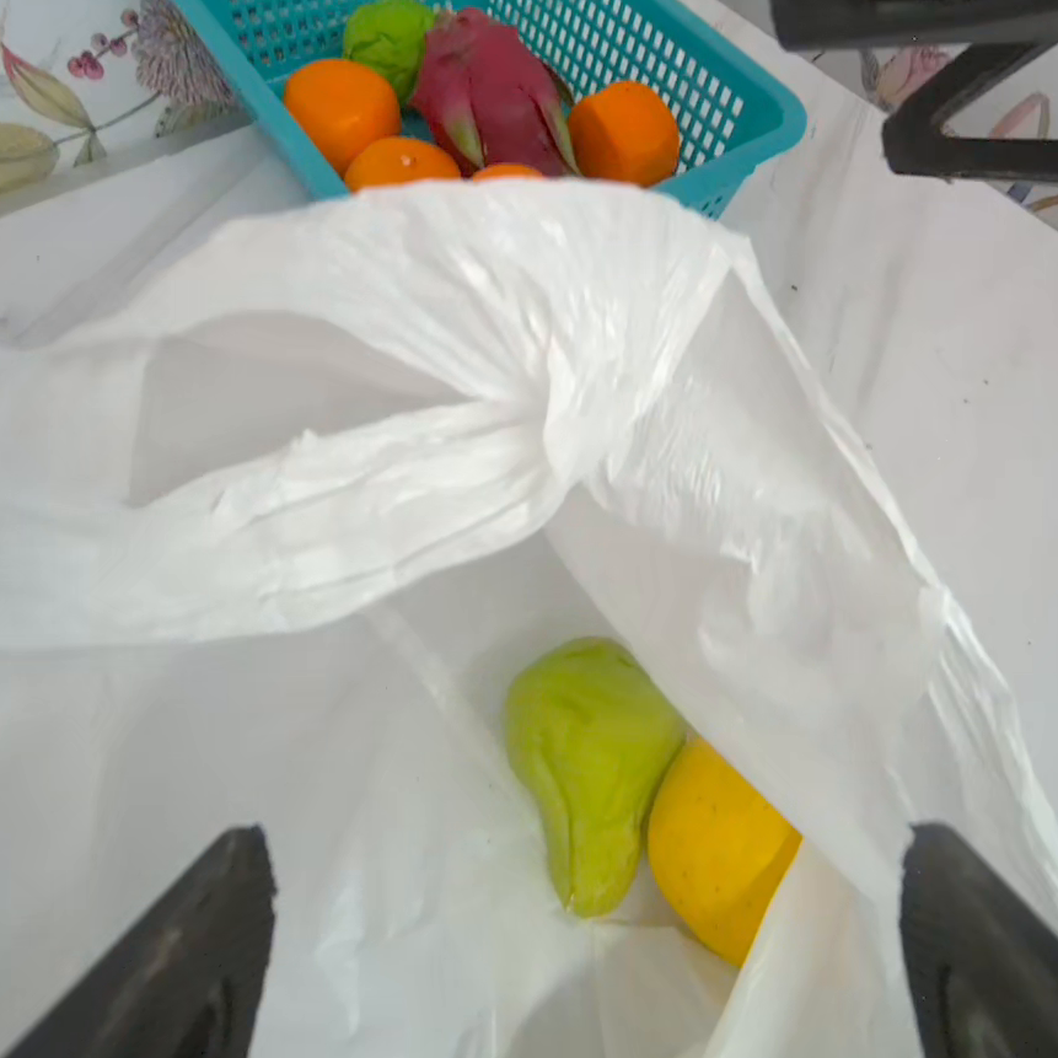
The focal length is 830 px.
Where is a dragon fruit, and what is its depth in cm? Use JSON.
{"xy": [490, 97], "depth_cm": 48.0}
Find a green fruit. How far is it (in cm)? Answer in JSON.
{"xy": [589, 717], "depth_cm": 30.9}
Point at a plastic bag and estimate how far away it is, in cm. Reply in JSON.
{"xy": [6, 619], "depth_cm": 12.7}
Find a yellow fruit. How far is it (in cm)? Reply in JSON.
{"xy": [719, 834], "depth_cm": 29.1}
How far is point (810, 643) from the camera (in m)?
0.210
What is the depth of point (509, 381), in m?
0.158
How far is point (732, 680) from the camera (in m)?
0.224
